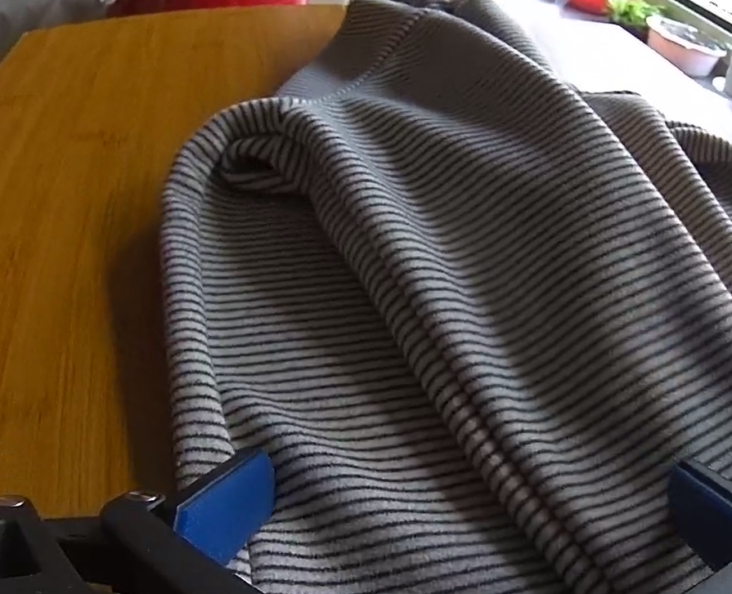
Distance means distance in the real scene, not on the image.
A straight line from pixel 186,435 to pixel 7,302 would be 10.8 centimeters long.
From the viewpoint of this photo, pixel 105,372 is 18.4 centimeters away.
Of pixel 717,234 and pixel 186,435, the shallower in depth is pixel 186,435.
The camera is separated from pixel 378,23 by 30.2 centimeters.
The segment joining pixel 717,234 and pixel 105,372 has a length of 21.7 centimeters.
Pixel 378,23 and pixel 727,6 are 264.2 centimeters apart.
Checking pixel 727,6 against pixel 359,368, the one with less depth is pixel 359,368.
